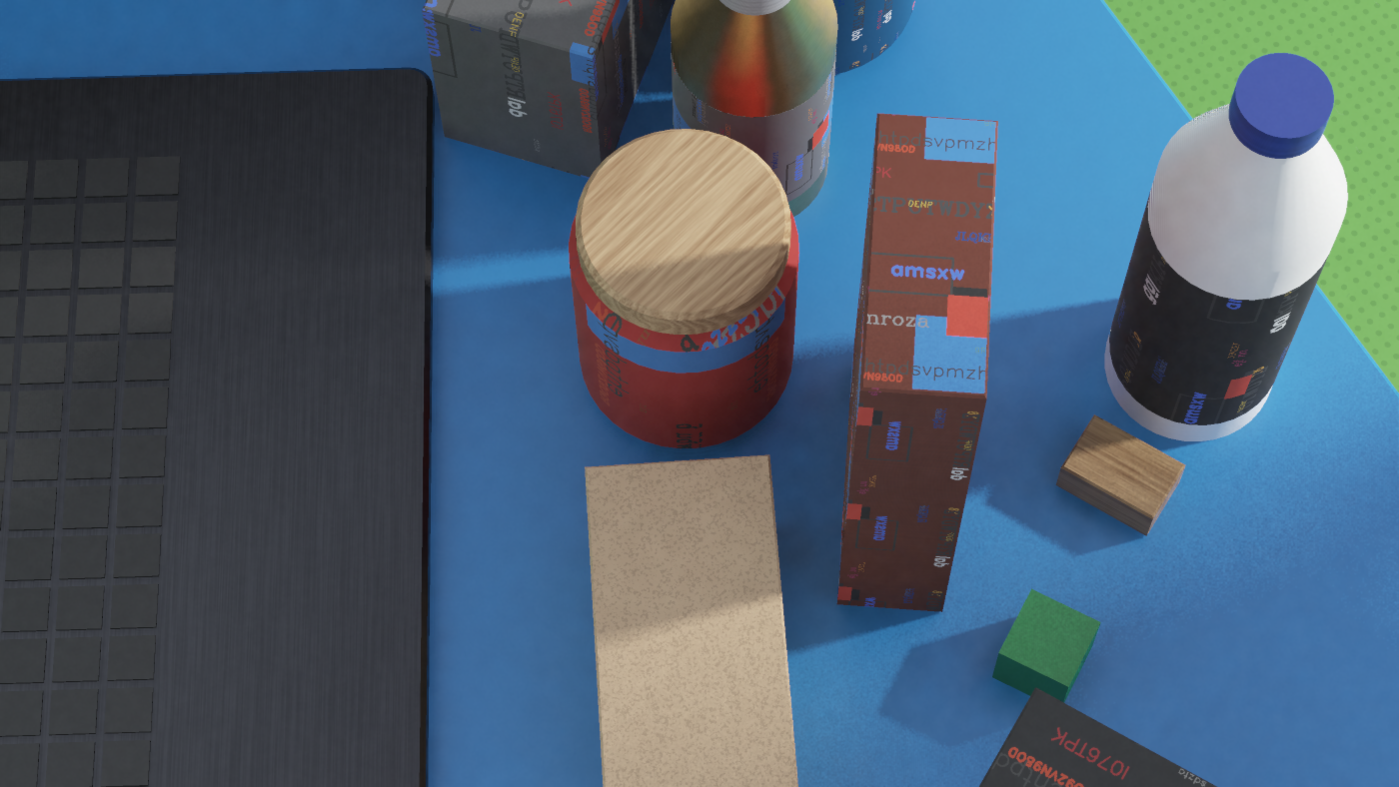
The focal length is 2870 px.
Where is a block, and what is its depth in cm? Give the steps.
Location: (1120, 474)
Endpoints: (1073, 448), (1166, 501)
Span in the image = sqrt((1166 - 1073)^2 + (501 - 448)^2) = 107 px
Real span: about 3.8 cm
Depth = focal length * real span / span in the image = 2870 * 3.8 / 107 = 101.9 cm
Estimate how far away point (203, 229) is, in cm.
106.7
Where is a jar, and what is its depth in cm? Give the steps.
Location: (685, 288)
Endpoints: (572, 288), (796, 288)
Span in the image = 796 - 572 = 224 px
Real span: about 7.6 cm
Depth = focal length * real span / span in the image = 2870 * 7.6 / 224 = 97.4 cm
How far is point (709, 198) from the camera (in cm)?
96.1
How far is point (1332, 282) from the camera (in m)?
1.991
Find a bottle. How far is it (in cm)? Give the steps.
Location: (1228, 255)
Endpoints: (1145, 213), (1318, 278)
Span in the image = sqrt((1318 - 1145)^2 + (278 - 213)^2) = 185 px
Real span: about 6.0 cm
Depth = focal length * real span / span in the image = 2870 * 6.0 / 185 = 93.1 cm
